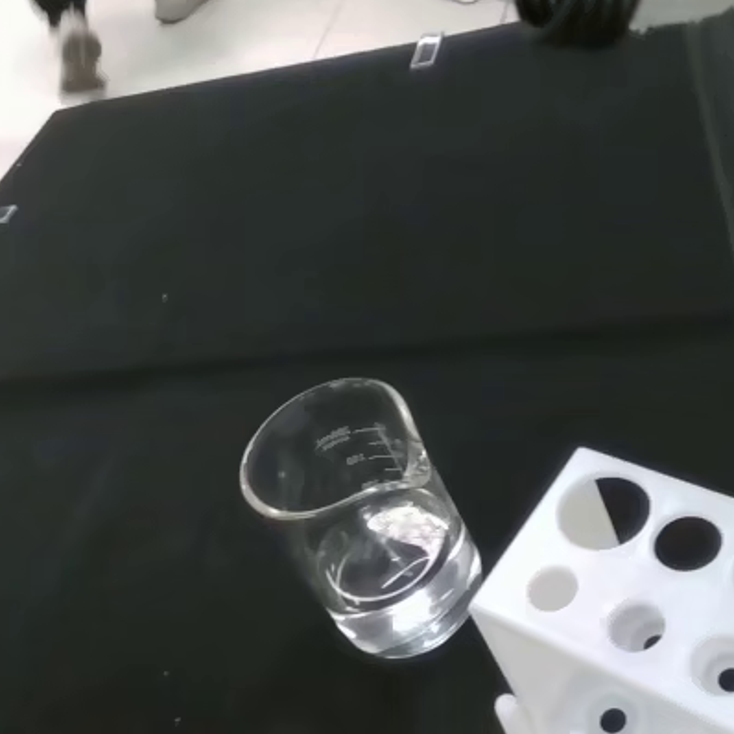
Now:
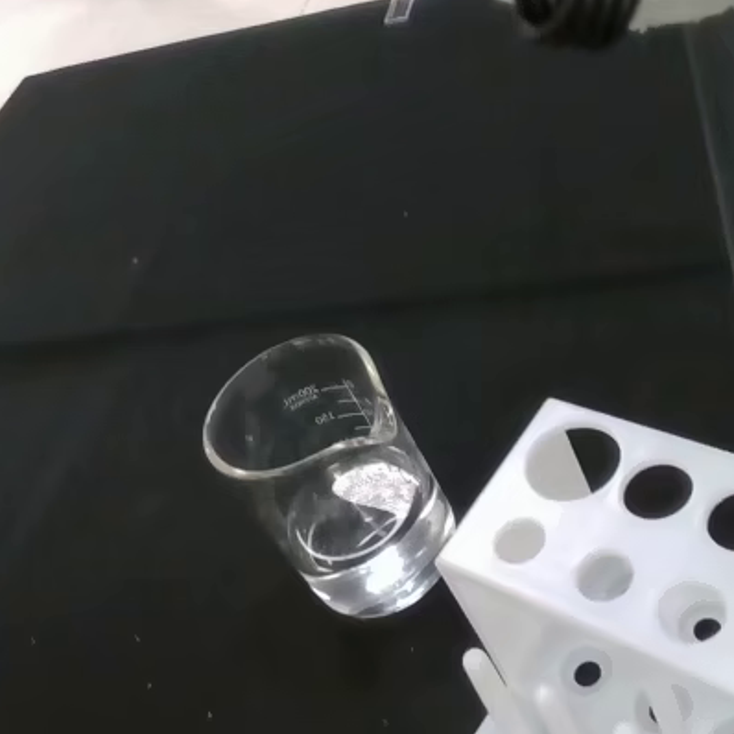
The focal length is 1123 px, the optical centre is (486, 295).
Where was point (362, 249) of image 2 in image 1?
[388, 291]
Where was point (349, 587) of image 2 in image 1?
[376, 626]
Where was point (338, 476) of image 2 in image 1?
[369, 518]
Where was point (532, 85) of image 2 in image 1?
[557, 134]
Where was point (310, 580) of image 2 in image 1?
[338, 618]
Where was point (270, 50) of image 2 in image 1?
[298, 92]
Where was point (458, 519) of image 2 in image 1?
[487, 563]
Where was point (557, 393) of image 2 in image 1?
[587, 443]
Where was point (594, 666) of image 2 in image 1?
[620, 713]
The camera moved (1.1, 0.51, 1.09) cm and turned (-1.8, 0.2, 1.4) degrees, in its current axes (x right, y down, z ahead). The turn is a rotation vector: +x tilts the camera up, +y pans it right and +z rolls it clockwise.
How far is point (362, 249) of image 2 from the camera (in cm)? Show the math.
Same point in image 1: (388, 291)
Lens distortion: small
Corrected for the turn = (388, 291) rotated by (1.8, -0.2, -1.4) degrees = (383, 258)
Shift in x = 383 - 362 = 21 px
Pixels from centre = 383 - 486 = -103 px
Depth = (focal length * move right - pixels from centre * move ahead) / shift = (1123 * 1.1 - (-103) * 1.09) / 21 = (1235.3 - (-112.27)) / 21 = 1347.57 / 21 = 64.2 cm
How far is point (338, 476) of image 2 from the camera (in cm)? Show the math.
Same point in image 1: (369, 518)
Lens distortion: small
Corrected for the turn = (369, 518) rotated by (1.8, -0.2, -1.4) degrees = (371, 484)
Shift in x = 371 - 338 = 33 px
Pixels from centre = 371 - 486 = -115 px
Depth = (focal length * move right - pixels from centre * move ahead) / shift = (1123 * 1.1 - (-115) * 1.09) / 33 = (1235.3 - (-125.35)) / 33 = 1360.65 / 33 = 41.2 cm
